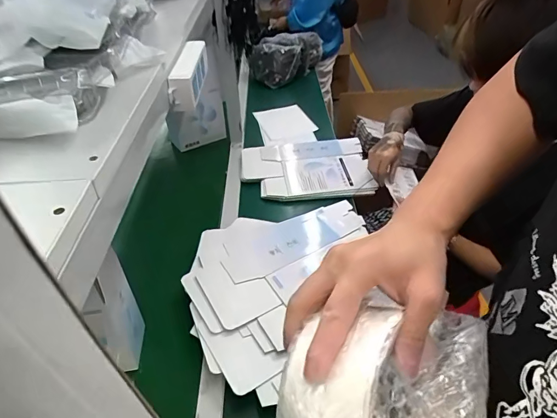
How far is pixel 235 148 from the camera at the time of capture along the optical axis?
1.189 metres

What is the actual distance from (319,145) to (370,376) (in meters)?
0.954

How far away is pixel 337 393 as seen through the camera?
10.08 inches

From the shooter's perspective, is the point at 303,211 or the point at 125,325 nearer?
the point at 125,325

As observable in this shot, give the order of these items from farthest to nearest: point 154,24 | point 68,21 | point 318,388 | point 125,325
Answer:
point 154,24, point 125,325, point 68,21, point 318,388

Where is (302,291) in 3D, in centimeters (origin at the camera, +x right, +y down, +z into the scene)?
(2.0, 6.8, 31.9)

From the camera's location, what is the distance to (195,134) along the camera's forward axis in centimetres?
121.2

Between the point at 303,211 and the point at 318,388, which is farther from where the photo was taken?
the point at 303,211

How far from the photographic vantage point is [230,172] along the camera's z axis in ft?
3.671

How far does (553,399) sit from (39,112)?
1.467 ft

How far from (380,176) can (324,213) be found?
0.628ft

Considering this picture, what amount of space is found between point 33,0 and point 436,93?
1794 millimetres

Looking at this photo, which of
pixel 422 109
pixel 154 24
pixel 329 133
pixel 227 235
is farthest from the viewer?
pixel 329 133

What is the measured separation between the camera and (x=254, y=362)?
2.048ft

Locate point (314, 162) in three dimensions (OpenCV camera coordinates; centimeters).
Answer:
(10.1, -13.1, 108.3)

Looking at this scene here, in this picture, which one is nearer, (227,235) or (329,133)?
(227,235)

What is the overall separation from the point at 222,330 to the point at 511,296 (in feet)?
1.562

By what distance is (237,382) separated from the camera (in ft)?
1.971

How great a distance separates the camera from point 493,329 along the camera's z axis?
31.9 cm

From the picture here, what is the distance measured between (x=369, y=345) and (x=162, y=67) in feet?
1.411

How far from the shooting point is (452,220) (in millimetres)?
334

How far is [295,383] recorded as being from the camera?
27.9 cm

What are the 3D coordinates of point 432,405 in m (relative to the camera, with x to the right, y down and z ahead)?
(0.112, 0.143, 0.281)
